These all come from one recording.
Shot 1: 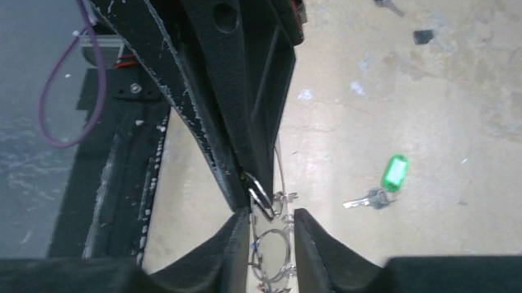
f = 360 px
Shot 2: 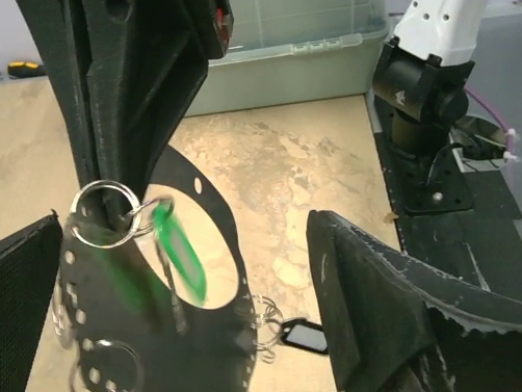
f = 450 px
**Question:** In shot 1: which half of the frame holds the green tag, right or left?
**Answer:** right

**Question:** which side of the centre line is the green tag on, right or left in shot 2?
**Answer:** left

